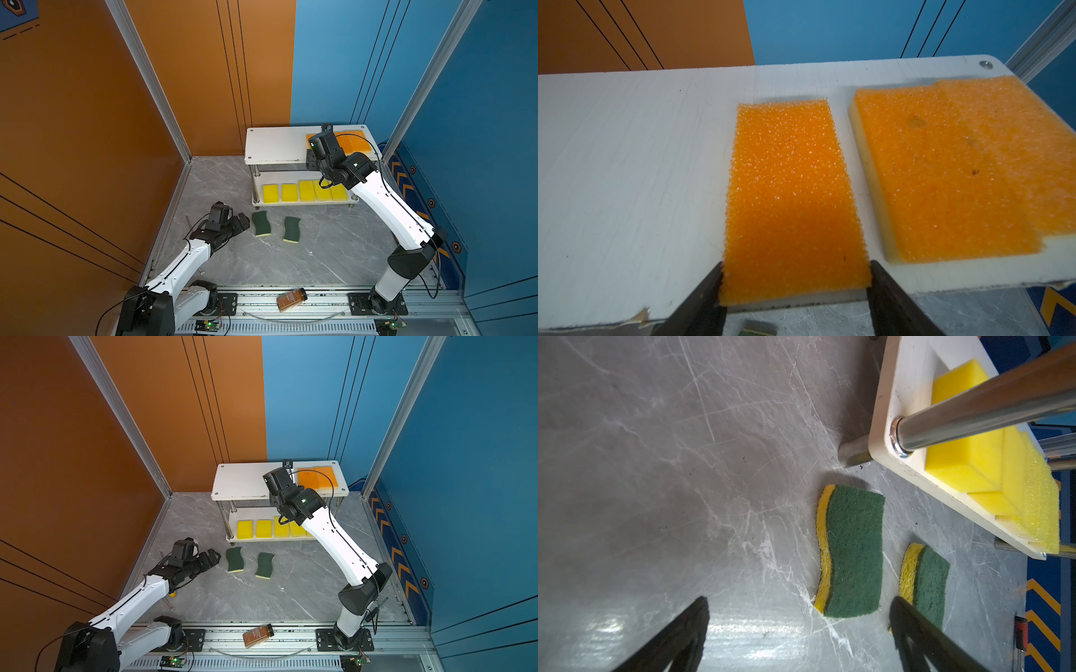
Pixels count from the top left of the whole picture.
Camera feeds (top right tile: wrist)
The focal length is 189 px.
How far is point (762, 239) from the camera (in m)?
0.09
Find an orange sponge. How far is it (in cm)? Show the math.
Pixel: (791, 197)
Endpoints: (726, 206), (851, 189)
Size in pixels = sqrt((851 - 726)^2 + (206 - 189)^2) = 126 px
Actual size: about 6.6 cm
Distance = focal length * actual size / size in pixels = 189 * 6.6 / 126 = 9.9 cm
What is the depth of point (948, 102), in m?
0.14
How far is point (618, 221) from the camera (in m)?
0.12
